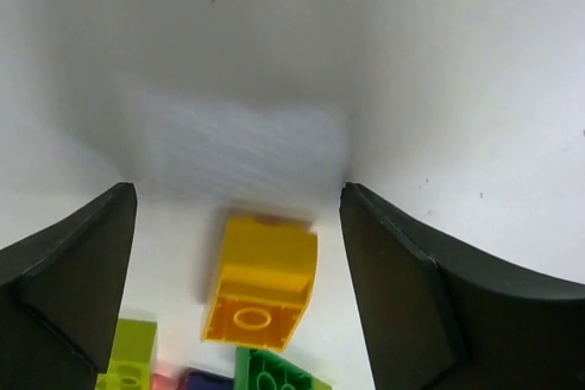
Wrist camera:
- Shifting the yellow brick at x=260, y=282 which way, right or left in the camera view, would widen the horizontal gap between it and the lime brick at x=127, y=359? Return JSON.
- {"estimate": "right"}
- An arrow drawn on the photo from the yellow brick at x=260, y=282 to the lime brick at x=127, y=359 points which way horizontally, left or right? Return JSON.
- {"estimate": "left"}
